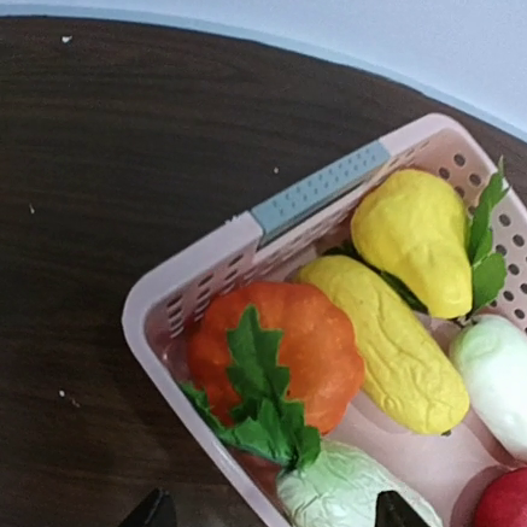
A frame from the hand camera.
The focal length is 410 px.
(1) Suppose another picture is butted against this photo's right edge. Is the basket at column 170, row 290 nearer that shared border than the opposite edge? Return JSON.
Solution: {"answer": "no"}
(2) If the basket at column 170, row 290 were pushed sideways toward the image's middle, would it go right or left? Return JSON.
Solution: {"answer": "right"}
